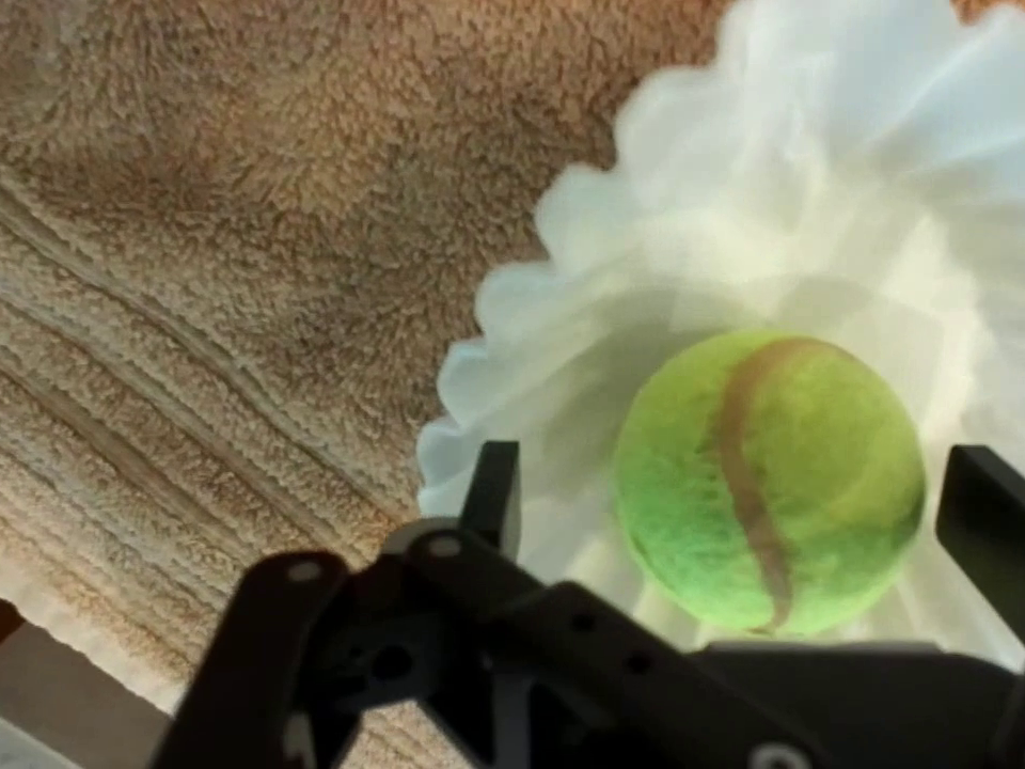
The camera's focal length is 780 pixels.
Q1. More than 3 centimeters wide: is that true of the yellow-green tennis ball at (772,480)? (yes/no)
A1. Yes

Q2. how far away is the fluted white plate at (852,118) from the camera in this shot
Answer in centimetres.
A2. Close to 13.8 centimeters.

Q3. How far is the yellow-green tennis ball at (772,480) from me, looking through this camera? Answer in centimetres.
A3. The camera is 14.4 centimeters from the yellow-green tennis ball at (772,480).

